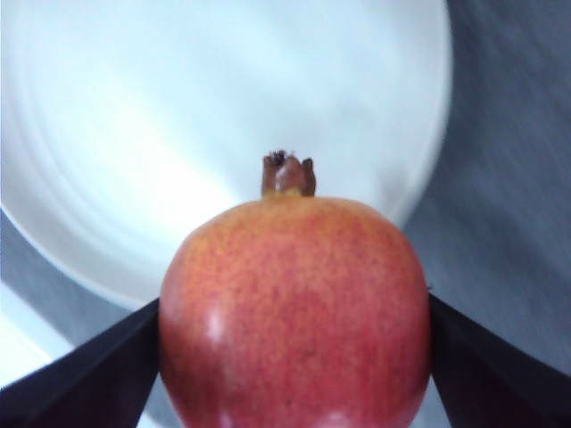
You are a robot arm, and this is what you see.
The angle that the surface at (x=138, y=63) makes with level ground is 1°.
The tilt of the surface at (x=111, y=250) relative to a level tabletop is 25°.
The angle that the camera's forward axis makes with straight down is 13°.
